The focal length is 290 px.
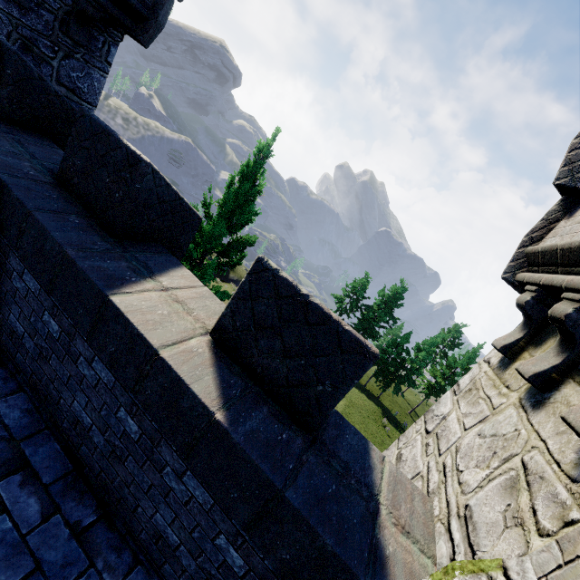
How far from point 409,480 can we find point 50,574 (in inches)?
121

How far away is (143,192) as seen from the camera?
10.7 feet

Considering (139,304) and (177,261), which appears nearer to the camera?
(139,304)

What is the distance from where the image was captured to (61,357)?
2875 mm

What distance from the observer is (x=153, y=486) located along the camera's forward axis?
8.12 ft

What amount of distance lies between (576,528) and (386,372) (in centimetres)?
3396

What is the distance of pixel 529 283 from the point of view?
3547 mm

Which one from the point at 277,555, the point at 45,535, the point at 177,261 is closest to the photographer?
the point at 277,555

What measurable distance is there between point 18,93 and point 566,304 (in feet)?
23.6

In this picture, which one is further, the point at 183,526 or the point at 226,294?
the point at 226,294

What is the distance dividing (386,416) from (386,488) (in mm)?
31228

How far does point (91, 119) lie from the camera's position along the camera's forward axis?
336 centimetres

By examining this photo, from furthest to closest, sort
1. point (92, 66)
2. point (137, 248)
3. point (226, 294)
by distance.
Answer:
point (226, 294) > point (92, 66) > point (137, 248)

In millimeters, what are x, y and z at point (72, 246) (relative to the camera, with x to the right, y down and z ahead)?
(-2105, -424, 2801)

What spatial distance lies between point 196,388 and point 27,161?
3807mm

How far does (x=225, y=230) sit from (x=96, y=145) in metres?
6.18

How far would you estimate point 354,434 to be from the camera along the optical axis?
2.94m

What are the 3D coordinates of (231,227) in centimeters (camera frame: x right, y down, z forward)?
(-211, -227, 1046)

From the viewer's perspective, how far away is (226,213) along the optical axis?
9.93 meters

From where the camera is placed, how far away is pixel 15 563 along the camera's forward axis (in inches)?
85.4

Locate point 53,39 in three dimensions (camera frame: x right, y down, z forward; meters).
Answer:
(-4.86, -5.16, 5.97)

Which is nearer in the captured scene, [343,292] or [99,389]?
[99,389]

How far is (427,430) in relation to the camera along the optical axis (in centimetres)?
400
